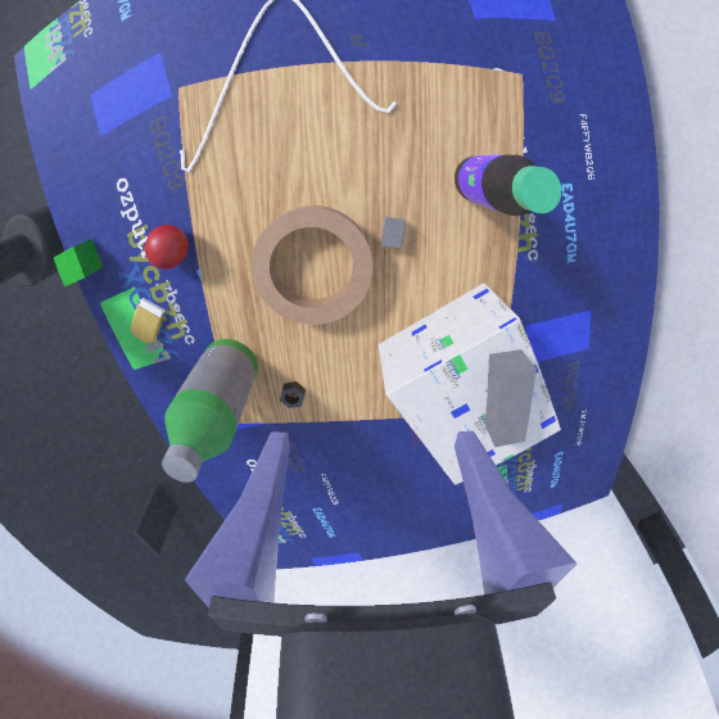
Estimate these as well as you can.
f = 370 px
**Question:** How far forward until the jaws are level with the block seen at 392,233, in centimeters?
**Answer:** 23.1 cm

**Question:** How much left-right adjustment before the fingers are lined up with the roll of tape seen at 294,302, in centimeters?
**Answer:** 6.0 cm left

**Question:** Would a 10 cm advance of the TCP along its approach vector fall short of the box seen at 456,376?
**Answer:** yes

**Question:** The ball seen at 166,247, left or right of the fingertips, and how much, in centimeters?
**Answer:** 17.2 cm left

